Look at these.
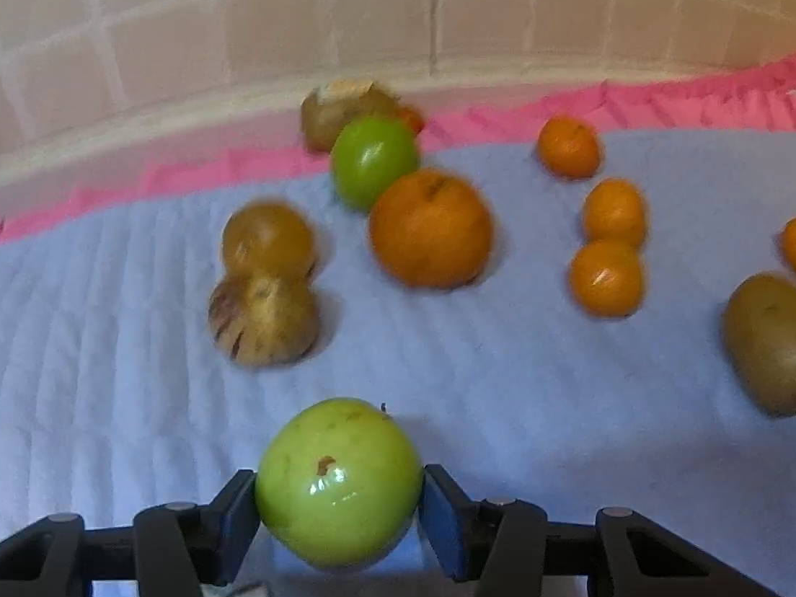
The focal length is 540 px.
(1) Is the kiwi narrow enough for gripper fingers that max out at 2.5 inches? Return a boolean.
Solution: true
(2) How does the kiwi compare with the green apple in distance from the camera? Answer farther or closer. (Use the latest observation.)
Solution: farther
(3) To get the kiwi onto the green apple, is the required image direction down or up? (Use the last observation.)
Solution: down
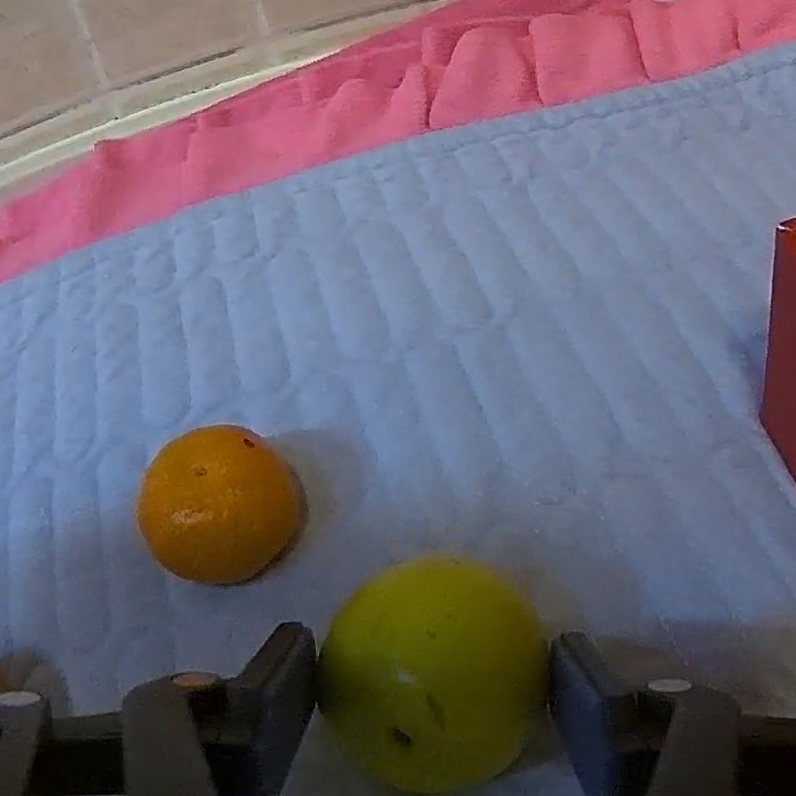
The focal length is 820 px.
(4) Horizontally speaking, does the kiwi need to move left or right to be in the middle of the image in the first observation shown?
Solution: right
